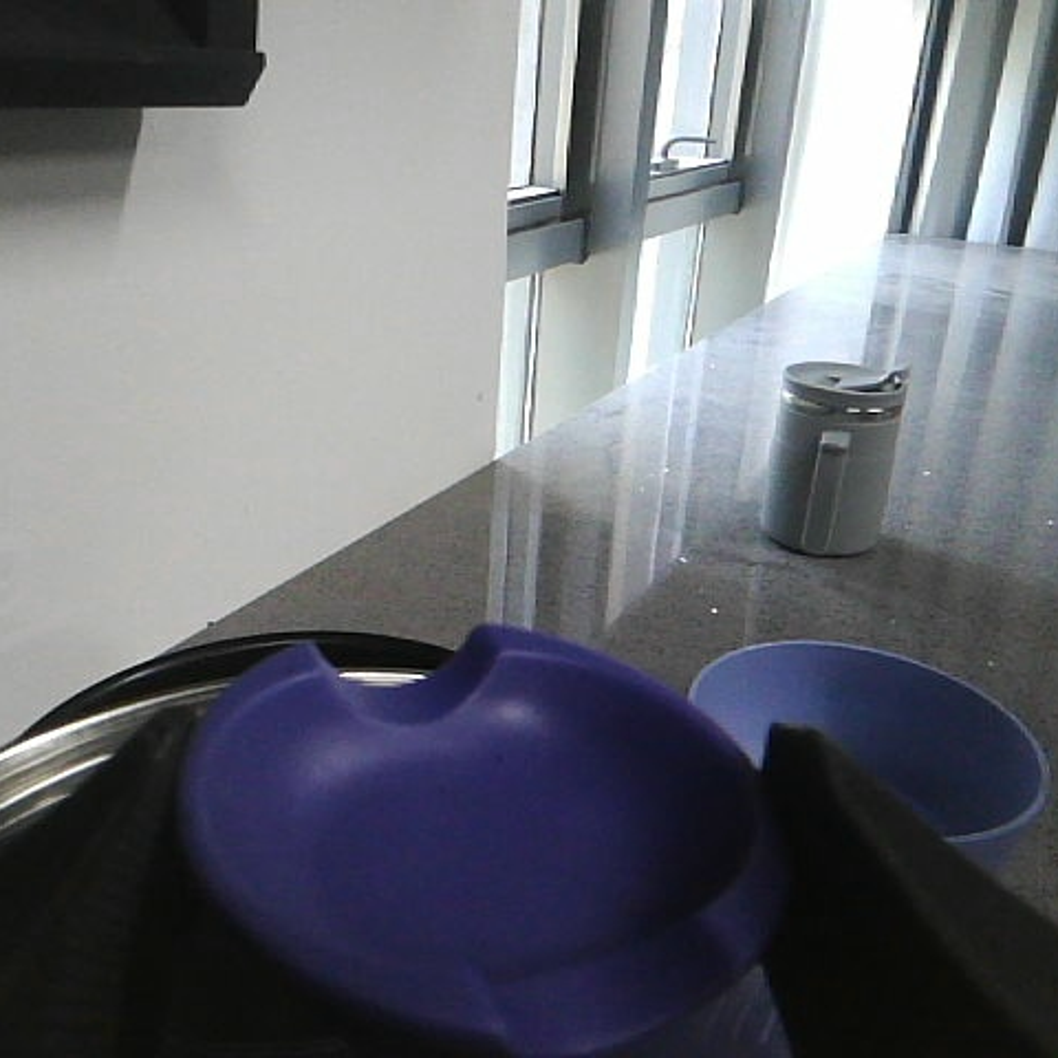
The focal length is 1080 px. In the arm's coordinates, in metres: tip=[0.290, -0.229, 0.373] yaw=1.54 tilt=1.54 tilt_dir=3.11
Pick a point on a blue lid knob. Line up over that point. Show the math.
Blue lid knob: pixel (448, 805)
Where the gripper would land: (487, 793)
Error right in the image ≈ -0.004 m
Error up in the image ≈ -0.009 m
Image right, in the arm's axes = (cos(yaw), sin(yaw)) = (cos(1.54), sin(1.54)) = (0.031, 1.000)
Image up, in the arm's axes = (-sin(yaw), cos(yaw)) = (-1.000, 0.031)
Move = error right × image right + error up × image up = -0.004 × (0.031, 1.000) + (-0.009) × (-1.000, 0.031) = (0.009, -0.004) m
Target = tip + move = (0.290, -0.229) + (0.009, -0.004) = (0.299, -0.233) m
Length of the move = √(0.009² + (-0.004)²) = 0.010 m
Lined up before moving (within 0.02 m)? 0.010 < 0.02, so yes
